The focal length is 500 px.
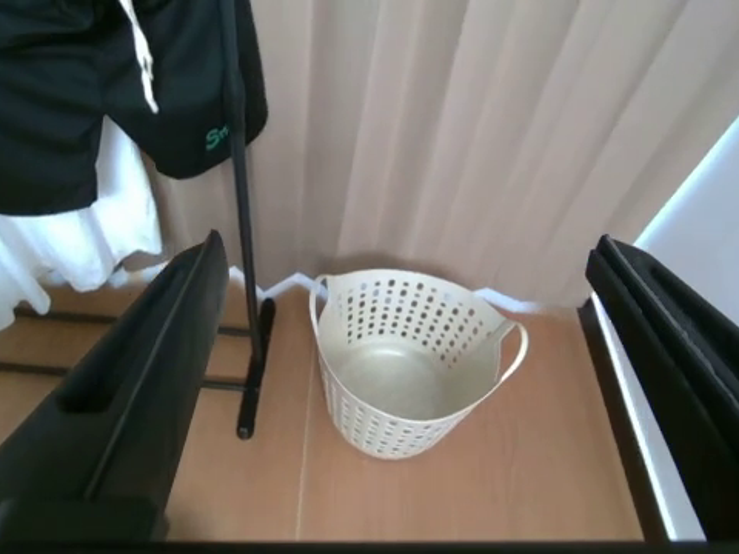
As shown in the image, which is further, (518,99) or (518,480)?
(518,480)

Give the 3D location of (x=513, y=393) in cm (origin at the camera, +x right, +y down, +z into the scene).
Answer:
(39.7, 32.0, 136.6)

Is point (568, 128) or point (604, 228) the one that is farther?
point (604, 228)

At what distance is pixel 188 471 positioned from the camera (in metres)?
1.12

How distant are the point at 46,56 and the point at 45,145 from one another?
134 millimetres

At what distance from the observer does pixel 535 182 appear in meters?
1.16

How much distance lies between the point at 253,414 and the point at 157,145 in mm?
685

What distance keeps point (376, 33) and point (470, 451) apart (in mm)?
972

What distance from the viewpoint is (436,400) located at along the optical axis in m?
1.22

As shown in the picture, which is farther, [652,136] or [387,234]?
[387,234]

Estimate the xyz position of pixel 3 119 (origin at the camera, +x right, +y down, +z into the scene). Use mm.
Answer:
(-467, -202, 635)

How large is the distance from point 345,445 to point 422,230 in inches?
22.66

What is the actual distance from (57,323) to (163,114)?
87.7cm

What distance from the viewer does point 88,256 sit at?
997mm

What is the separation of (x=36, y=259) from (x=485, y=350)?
37.45 inches

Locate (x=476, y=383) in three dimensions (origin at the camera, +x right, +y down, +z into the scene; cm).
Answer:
(24.2, 24.1, 112.1)

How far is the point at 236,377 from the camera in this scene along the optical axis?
1.29 metres

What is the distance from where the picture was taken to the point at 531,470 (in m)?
1.23

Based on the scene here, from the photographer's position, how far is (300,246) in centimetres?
139.2

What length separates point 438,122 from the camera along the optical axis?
3.451 feet

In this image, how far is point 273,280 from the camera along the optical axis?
146.7 centimetres
